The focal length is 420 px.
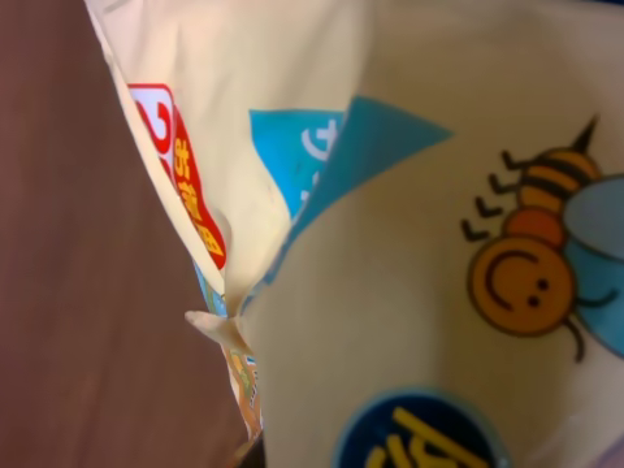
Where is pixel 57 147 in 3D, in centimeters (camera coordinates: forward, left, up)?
(28.0, 16.1, 5.5)

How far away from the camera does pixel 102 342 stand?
0.905 ft

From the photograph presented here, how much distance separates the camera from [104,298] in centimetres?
27.2

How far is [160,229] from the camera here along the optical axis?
249 millimetres

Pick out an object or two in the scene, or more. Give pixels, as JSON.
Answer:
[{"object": "cream packet", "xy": [389, 324]}]

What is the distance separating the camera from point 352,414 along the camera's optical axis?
6.1cm

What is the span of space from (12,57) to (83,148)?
82mm

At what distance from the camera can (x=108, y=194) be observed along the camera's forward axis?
265 millimetres

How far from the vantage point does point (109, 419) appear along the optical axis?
0.912 feet

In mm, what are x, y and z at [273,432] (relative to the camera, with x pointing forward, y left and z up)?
(64, 6, -30)

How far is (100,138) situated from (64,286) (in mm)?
101

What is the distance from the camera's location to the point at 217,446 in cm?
24.3

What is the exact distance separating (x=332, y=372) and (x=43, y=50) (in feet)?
1.007

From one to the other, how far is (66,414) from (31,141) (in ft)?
0.598

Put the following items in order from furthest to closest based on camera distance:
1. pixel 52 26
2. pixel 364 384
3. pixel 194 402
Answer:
pixel 52 26, pixel 194 402, pixel 364 384

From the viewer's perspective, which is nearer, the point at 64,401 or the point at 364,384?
the point at 364,384

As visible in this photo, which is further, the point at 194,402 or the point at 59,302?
the point at 59,302

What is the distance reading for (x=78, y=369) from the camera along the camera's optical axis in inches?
11.30
